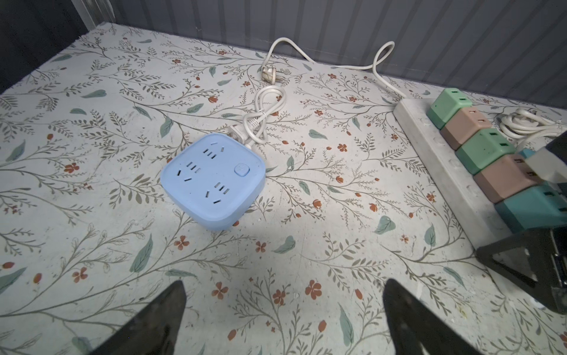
To look directly at the pink plug, should a person facing the camera head-on turn left or right? left
Which side edge of the image, left or right, would the white power strip reach if pushed sideways along the longest route out? left
If the wrist camera were rolled a half turn about its viewing axis before the shot, which side of the pink plug would the blue socket block seen at (213, 184) appear on, left or right? right
Which direction should the blue socket block seen at (213, 184) be nudged, right or left, to bring it sideways toward the white power strip in the picture? right
